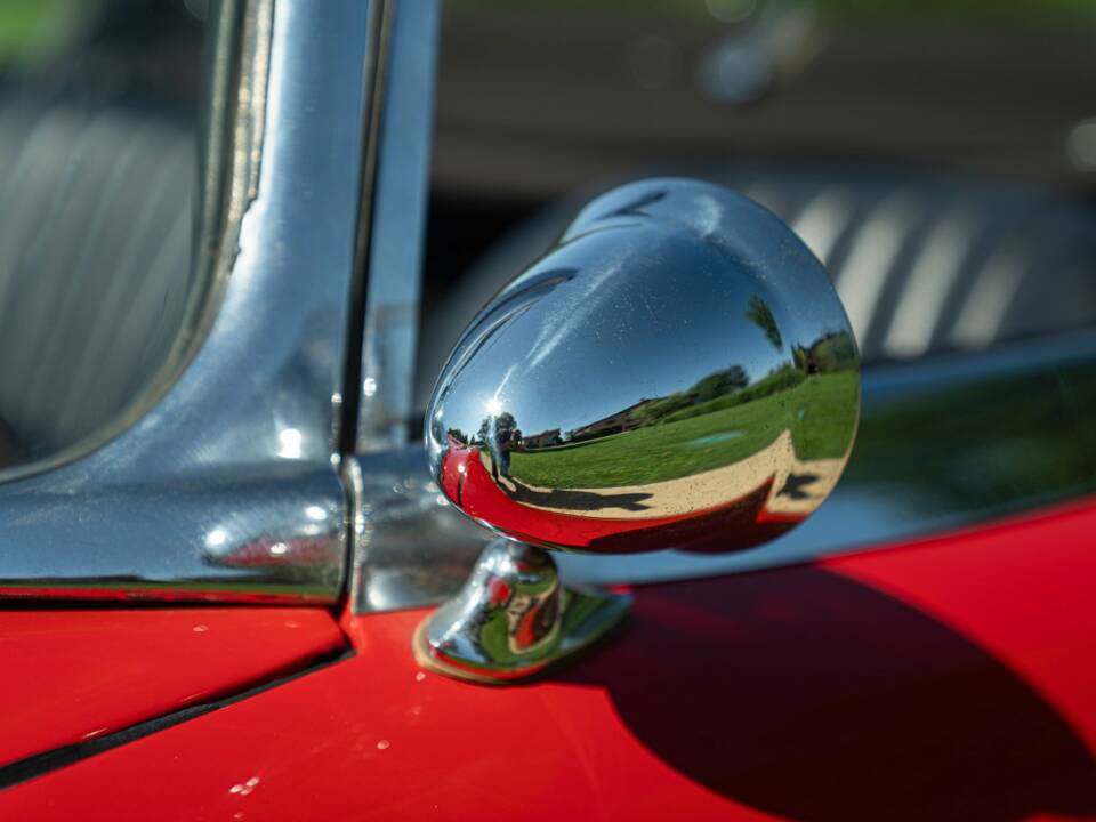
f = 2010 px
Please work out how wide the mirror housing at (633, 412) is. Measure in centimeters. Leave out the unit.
9.8
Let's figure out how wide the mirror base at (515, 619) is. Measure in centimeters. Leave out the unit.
4.0
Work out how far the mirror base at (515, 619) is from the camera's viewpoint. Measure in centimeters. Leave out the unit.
57.5
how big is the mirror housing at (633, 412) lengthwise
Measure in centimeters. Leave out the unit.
15.1
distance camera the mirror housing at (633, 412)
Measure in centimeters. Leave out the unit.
51.8
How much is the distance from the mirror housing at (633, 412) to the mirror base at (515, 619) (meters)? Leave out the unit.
0.088
